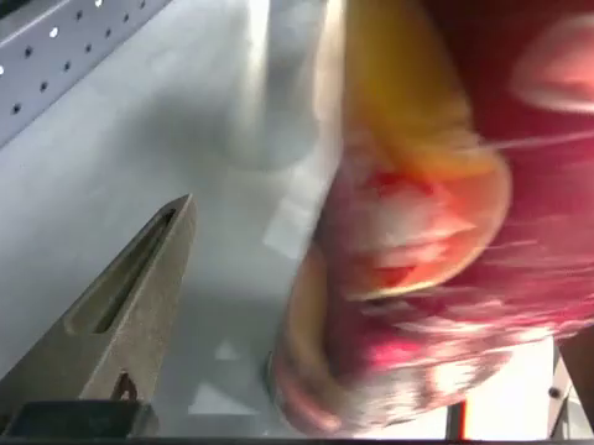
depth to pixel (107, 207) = 25 cm.
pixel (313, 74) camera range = 36 cm.
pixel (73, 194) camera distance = 25 cm.
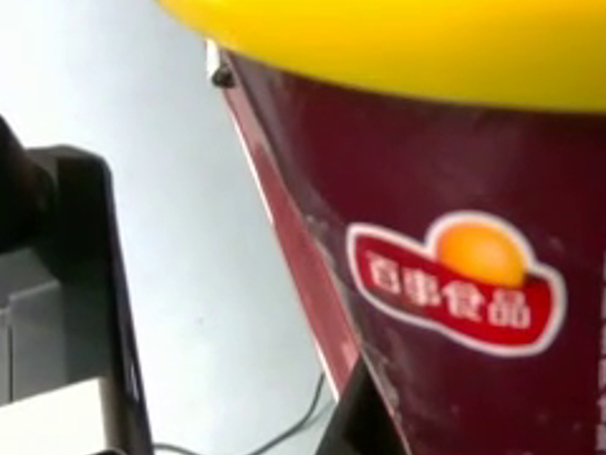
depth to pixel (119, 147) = 180 cm.
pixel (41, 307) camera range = 57 cm.
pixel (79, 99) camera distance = 194 cm.
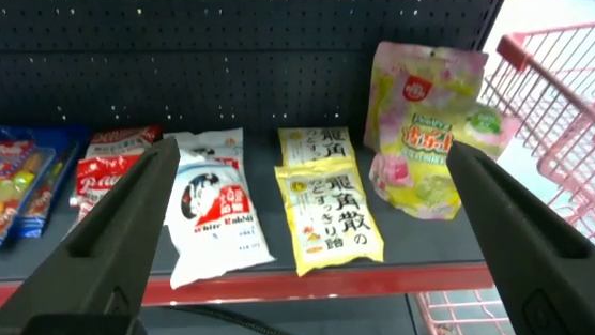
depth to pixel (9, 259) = 44 cm.
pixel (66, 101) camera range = 55 cm.
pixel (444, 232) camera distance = 50 cm.
